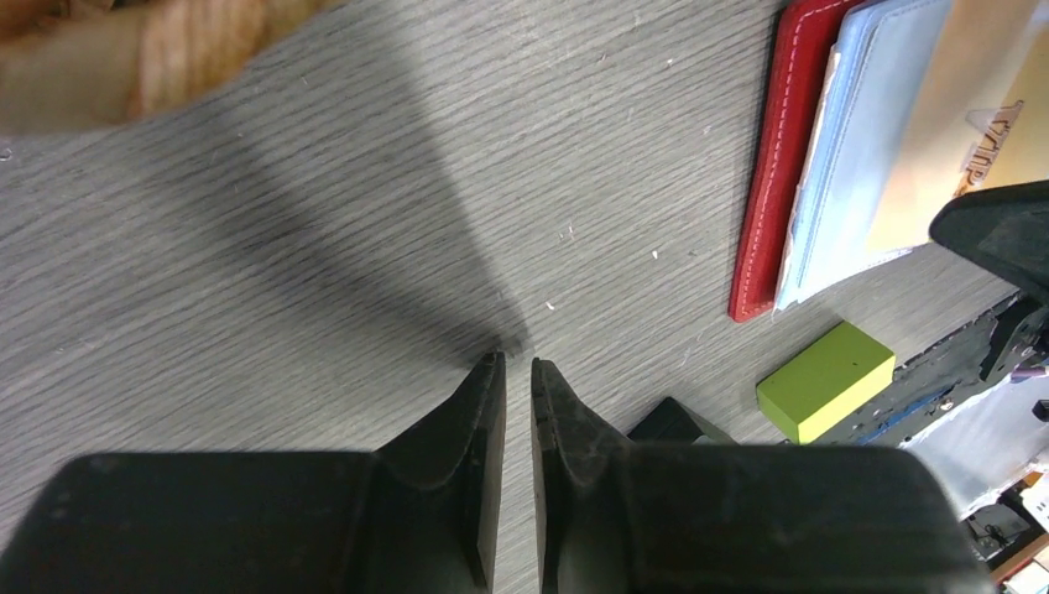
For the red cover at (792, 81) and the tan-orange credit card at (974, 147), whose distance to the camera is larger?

tan-orange credit card

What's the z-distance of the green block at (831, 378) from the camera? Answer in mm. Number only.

219

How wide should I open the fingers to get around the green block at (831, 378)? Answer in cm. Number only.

3.2

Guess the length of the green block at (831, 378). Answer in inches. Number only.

2.1

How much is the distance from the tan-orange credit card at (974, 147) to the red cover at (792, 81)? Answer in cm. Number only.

8.8

